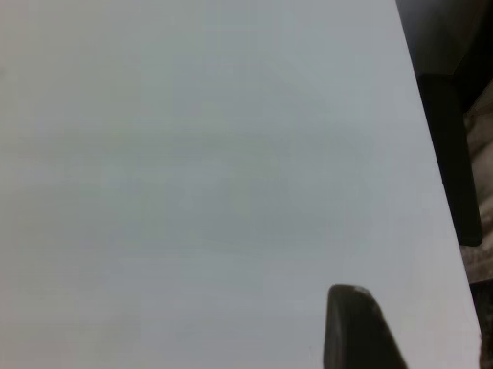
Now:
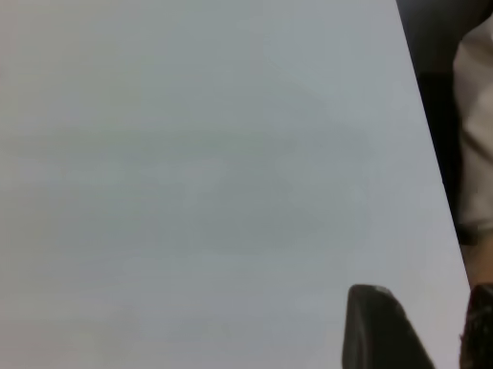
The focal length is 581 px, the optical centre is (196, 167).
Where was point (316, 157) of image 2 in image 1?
[316, 158]
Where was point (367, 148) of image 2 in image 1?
[366, 149]
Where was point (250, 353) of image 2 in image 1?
[249, 353]
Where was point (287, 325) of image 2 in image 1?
[286, 326]
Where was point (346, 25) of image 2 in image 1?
[345, 26]
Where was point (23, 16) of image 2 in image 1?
[23, 17]
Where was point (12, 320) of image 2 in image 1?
[12, 321]
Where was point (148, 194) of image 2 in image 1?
[148, 195]
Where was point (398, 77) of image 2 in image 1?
[398, 78]
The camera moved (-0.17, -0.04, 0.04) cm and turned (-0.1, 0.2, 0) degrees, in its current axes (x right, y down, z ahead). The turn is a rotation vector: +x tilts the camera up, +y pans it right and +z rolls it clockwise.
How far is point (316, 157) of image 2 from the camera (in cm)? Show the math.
Match in image 1: (316, 158)
Lens distortion: small
Corrected for the turn = (316, 158) rotated by (0.1, -0.2, 0) degrees = (314, 157)
Parallax in x = 314 - 316 = -2 px, too small to triangulate
Depth by eye: about 52.8 cm
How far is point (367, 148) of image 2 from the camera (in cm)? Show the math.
Match in image 1: (366, 149)
Lens distortion: small
Corrected for the turn = (366, 149) rotated by (0.1, -0.2, 0) degrees = (364, 148)
Parallax in x = 364 - 367 = -3 px, too small to triangulate
Depth by eye: about 53.2 cm
